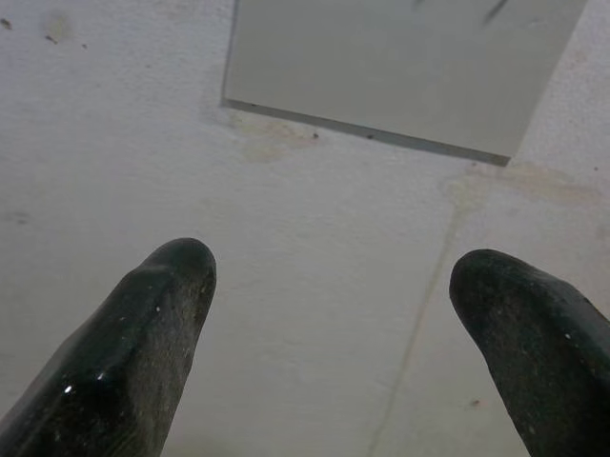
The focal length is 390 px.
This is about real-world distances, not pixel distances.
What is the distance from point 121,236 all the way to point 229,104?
186 millimetres

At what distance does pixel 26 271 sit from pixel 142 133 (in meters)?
0.21

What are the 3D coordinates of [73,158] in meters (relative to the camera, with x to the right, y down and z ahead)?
(-0.232, -0.069, 0.376)

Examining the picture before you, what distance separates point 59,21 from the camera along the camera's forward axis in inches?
12.85

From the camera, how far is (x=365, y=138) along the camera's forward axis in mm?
390

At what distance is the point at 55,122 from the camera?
1.182 ft

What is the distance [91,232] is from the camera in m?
0.41

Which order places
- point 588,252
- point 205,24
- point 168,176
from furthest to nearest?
point 588,252 → point 168,176 → point 205,24

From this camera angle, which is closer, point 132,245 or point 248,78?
point 248,78

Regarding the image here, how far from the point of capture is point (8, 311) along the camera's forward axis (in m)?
0.44

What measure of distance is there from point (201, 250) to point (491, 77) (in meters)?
0.37

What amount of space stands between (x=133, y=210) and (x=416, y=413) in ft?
1.56

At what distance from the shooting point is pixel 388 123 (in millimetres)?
383

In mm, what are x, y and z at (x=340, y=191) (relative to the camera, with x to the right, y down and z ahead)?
(32, -39, 413)

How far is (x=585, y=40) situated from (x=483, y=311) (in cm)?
40.6

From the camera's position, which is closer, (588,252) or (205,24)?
(205,24)

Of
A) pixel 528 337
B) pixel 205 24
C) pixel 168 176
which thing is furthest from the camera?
pixel 168 176

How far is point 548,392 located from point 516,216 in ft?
1.39

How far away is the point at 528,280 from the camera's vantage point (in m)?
0.08

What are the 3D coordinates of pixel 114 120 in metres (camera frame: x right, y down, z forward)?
(-0.186, -0.102, 0.364)

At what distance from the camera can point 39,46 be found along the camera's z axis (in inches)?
13.11

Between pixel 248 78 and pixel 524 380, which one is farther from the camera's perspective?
pixel 248 78

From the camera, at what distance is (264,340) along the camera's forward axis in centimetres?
49.0
